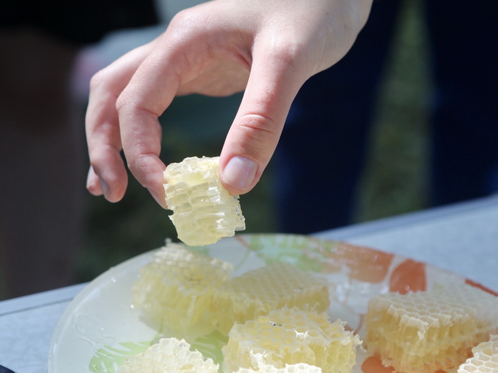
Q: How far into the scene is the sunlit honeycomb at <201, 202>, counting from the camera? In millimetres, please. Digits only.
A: 354
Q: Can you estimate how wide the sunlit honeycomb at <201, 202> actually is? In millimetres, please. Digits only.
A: 38
